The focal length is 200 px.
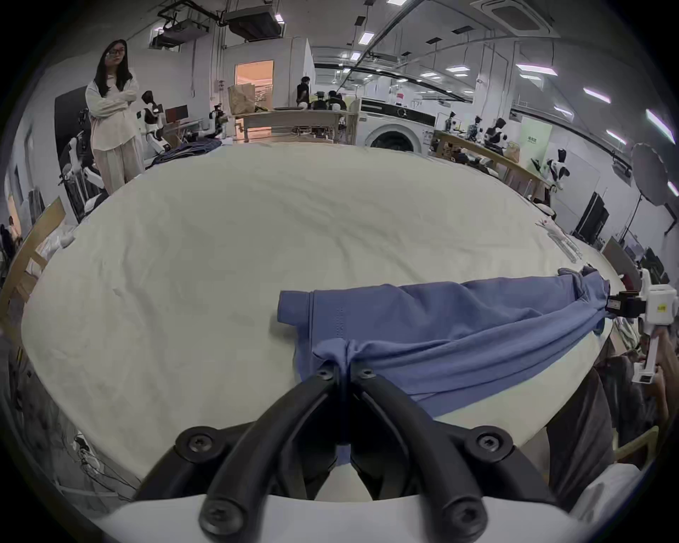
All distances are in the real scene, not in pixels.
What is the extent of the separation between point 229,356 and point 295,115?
1.534 m

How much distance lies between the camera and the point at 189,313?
0.511 ft

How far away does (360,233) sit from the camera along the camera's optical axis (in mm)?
270

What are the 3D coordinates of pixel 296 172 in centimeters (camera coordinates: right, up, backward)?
(-10.4, 23.8, -43.7)

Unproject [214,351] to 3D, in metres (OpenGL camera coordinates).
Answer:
(-0.103, -0.066, -0.137)

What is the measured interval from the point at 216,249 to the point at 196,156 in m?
0.711

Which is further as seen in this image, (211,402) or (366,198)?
(366,198)

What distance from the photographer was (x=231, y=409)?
0.109 metres

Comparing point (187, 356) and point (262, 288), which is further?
point (262, 288)

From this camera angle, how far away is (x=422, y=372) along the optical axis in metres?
0.140

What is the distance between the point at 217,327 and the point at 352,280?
138mm

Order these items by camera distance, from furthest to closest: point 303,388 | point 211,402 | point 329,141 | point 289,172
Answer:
point 329,141
point 289,172
point 211,402
point 303,388

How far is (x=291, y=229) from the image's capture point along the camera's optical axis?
0.848 ft

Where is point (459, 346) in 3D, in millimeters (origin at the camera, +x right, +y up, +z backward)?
(104, -65, -148)

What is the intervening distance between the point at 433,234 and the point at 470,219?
16.3cm

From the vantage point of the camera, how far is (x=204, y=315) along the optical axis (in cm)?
15.8

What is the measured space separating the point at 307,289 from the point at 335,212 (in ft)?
0.516

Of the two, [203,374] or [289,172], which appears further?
[289,172]

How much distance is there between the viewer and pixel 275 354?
0.145m

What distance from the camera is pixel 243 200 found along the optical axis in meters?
0.310

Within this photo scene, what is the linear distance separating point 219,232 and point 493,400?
0.375 meters

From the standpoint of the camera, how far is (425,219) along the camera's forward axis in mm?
328

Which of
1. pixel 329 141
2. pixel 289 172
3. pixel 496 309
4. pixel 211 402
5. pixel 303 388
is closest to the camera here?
pixel 303 388
